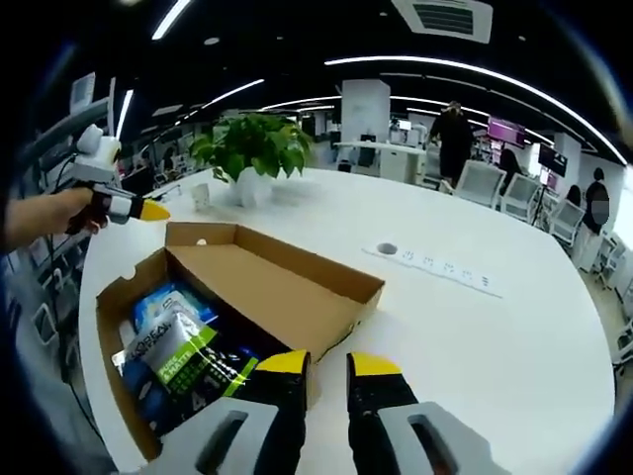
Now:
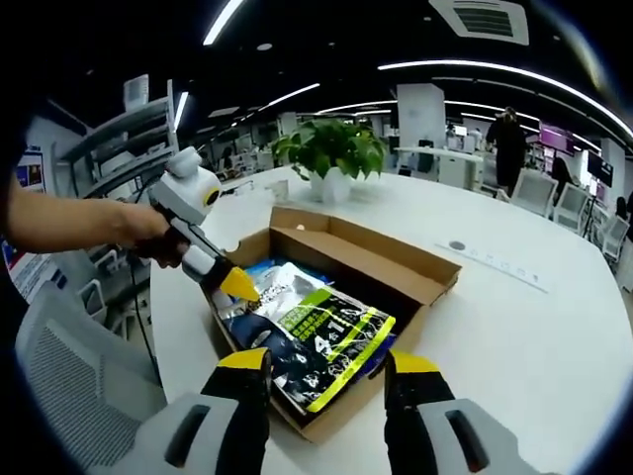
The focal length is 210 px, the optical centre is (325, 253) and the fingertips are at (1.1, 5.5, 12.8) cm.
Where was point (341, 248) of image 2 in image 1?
[240, 268]
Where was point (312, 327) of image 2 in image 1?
[188, 380]
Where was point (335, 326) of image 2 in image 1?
[211, 380]
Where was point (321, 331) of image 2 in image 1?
[197, 385]
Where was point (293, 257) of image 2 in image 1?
[189, 282]
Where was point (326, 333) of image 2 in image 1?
[203, 389]
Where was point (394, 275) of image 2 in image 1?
[301, 296]
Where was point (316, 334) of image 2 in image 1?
[193, 390]
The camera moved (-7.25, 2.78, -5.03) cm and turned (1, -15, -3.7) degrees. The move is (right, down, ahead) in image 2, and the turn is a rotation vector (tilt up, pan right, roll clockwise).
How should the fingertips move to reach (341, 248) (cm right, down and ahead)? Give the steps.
Same point in image 1: (240, 268)
Lens distortion: too large to triangulate
Depth ~ 34.1 cm
Right of the camera = (x - centre x) * depth / focal length = (341 - 325) * 34.1 / 210 = 2.6 cm
Down from the camera = (y - centre y) * depth / focal length = (248 - 253) * 34.1 / 210 = -0.8 cm
From the fingertips = (right, down, depth) - fingertips = (2.6, -0.8, 34.1) - (1.1, 5.5, 12.8) = (1.5, -6.3, 21.3) cm
Between the fingers? no
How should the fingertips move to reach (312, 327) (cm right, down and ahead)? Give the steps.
Same point in image 1: (188, 380)
Lens distortion: too large to triangulate
Depth ~ 19.4 cm
Right of the camera ~ -1.3 cm
Down from the camera ~ 7.1 cm
From the fingertips = (right, down, depth) - fingertips = (-1.3, 7.1, 19.4) - (1.1, 5.5, 12.8) = (-2.4, 1.6, 6.6) cm
Between the fingers? no
